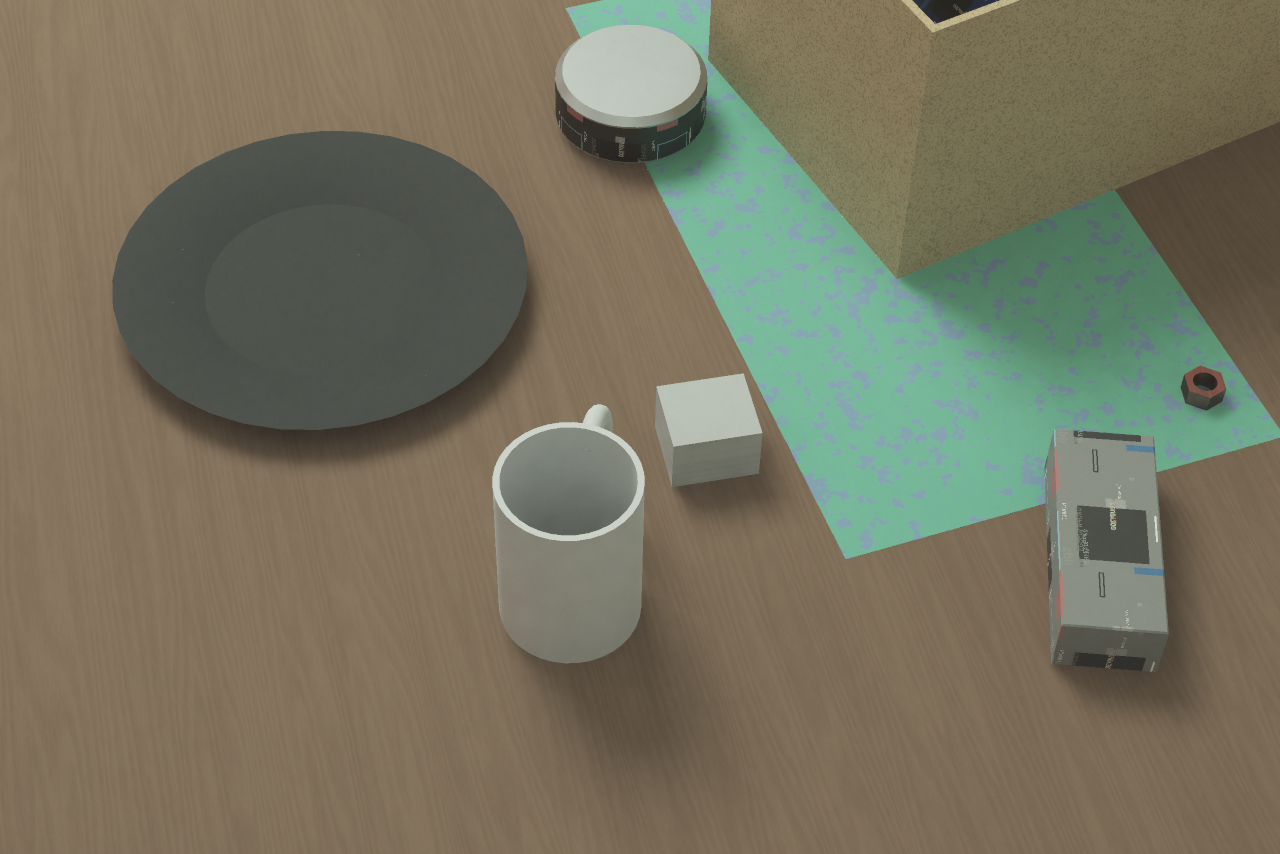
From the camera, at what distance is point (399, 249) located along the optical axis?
4.046 feet

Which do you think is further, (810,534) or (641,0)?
(641,0)

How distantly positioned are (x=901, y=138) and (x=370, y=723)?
1.305 ft

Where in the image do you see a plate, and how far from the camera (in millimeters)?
(319, 280), 1218 millimeters

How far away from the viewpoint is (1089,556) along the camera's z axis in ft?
3.520

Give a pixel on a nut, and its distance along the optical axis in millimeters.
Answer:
(1207, 381), 1181 millimeters

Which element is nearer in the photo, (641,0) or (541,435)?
(541,435)

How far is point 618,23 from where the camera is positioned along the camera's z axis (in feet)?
4.464

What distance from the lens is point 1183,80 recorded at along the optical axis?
4.055 feet

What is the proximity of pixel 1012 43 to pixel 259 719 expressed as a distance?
1.604 ft

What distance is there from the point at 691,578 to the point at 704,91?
313 mm

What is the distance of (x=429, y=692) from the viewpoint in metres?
1.057

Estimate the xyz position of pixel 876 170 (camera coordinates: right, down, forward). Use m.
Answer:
(0.124, -0.134, 1.204)

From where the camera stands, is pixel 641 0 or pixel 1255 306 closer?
pixel 1255 306

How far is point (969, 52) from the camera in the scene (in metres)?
1.125

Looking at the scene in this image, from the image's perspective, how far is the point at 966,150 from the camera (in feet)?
3.873

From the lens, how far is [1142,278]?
1233mm

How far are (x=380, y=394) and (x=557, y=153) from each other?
0.683 ft

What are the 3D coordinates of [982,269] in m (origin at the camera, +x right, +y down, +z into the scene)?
(0.184, -0.084, 1.236)
